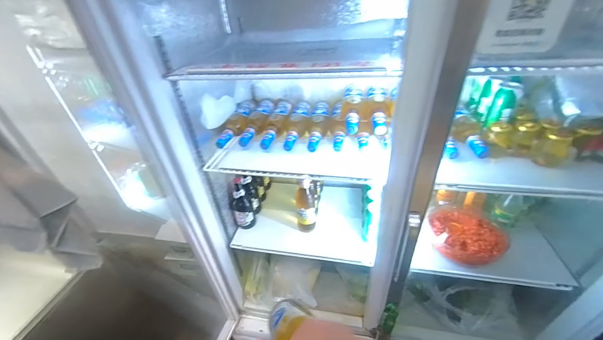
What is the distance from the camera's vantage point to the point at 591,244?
71.9 centimetres

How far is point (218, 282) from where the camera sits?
0.919 metres

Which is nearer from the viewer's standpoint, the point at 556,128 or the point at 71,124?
the point at 556,128

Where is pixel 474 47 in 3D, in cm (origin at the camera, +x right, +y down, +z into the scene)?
(24.1, -17.1, 35.5)

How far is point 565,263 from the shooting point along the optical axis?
0.795m

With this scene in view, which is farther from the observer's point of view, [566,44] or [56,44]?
[56,44]

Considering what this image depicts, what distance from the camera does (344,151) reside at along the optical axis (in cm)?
82.3

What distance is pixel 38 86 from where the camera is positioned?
4.082 feet

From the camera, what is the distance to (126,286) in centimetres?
133.6

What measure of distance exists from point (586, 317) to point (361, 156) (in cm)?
79.5

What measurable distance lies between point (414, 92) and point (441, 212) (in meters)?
0.651

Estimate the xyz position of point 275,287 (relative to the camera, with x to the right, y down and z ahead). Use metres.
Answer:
(-0.112, 0.508, 1.100)

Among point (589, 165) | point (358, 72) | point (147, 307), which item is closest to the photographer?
point (358, 72)

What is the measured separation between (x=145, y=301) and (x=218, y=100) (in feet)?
4.048

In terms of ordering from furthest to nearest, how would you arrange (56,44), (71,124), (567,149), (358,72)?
(56,44) → (71,124) → (567,149) → (358,72)

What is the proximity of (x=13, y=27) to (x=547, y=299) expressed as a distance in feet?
7.604

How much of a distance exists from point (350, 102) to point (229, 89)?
44.7 centimetres

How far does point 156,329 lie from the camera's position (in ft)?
4.498

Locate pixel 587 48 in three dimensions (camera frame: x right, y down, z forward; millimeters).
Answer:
(825, -351, 734)

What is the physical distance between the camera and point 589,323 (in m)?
0.733

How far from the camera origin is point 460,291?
973mm

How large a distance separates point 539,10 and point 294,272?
104.4cm

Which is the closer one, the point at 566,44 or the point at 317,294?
the point at 566,44
